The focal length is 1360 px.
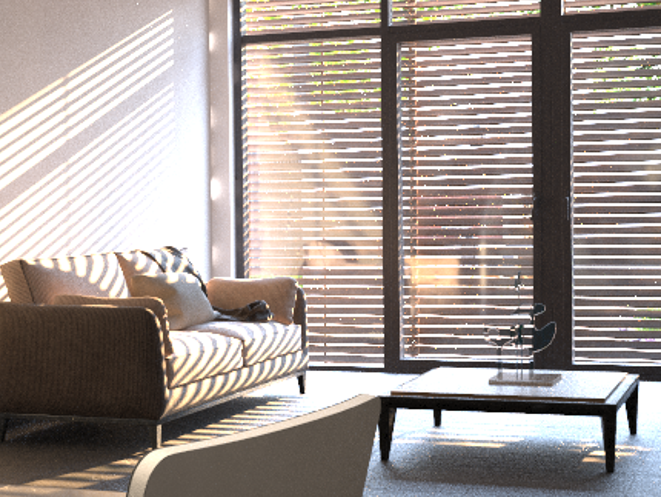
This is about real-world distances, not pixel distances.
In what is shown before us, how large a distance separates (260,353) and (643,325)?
9.43 ft

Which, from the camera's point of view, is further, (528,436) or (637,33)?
(637,33)

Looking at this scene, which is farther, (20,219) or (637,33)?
(637,33)

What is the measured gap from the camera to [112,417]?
645 cm

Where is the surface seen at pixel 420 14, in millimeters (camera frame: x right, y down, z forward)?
(621, -1624, 9531)

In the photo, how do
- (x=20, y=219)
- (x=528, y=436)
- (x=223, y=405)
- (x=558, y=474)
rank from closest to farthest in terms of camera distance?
1. (x=558, y=474)
2. (x=528, y=436)
3. (x=20, y=219)
4. (x=223, y=405)

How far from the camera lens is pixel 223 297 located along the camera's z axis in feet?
27.4

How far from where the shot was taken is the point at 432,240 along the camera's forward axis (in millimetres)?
9544

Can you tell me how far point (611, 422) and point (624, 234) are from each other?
3.50 m

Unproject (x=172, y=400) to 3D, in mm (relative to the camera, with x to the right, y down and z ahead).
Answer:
(-755, 729, 6478)

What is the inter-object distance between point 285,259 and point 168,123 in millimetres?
1414

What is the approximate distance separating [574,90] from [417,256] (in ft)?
5.08

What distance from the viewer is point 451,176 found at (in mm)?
9498

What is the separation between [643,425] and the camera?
715 cm

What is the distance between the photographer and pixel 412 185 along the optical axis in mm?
9575

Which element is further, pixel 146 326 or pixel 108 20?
pixel 108 20

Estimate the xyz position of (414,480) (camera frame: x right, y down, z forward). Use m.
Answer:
(0.35, 0.96, 5.68)

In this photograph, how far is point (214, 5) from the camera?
386 inches

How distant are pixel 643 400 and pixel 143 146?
11.4 ft

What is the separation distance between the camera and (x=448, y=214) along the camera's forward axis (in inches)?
374

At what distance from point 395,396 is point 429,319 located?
346cm

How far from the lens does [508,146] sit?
30.8 ft

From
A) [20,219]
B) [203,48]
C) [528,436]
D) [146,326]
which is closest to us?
[146,326]
